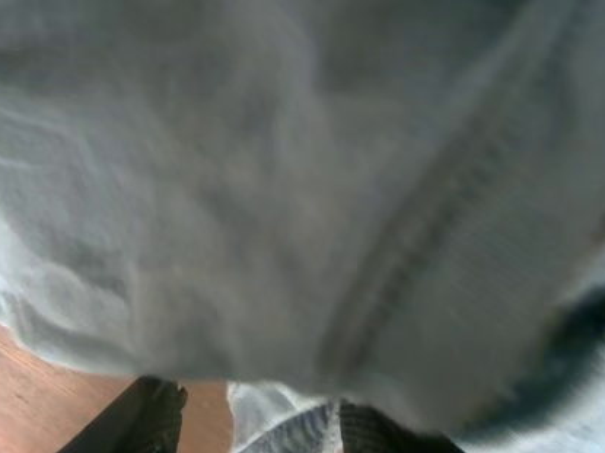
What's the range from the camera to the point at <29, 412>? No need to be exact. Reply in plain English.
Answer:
I'd estimate 21 centimetres.
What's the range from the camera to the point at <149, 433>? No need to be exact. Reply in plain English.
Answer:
I'd estimate 7 centimetres.
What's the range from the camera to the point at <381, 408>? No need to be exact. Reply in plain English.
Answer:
I'd estimate 8 centimetres.
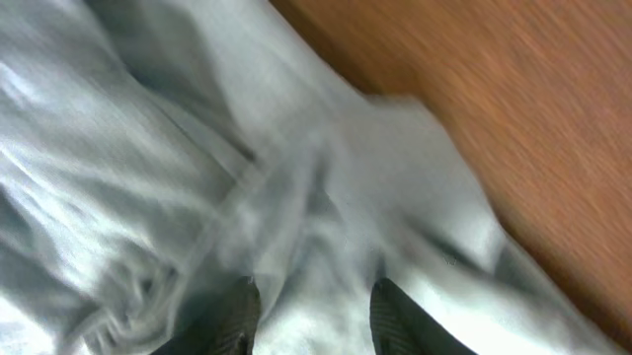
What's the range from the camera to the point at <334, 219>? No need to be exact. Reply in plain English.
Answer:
I'd estimate 11 centimetres.
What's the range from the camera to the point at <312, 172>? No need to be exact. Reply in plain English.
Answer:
I'd estimate 10 centimetres.
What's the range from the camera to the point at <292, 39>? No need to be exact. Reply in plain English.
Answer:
I'd estimate 10 centimetres.
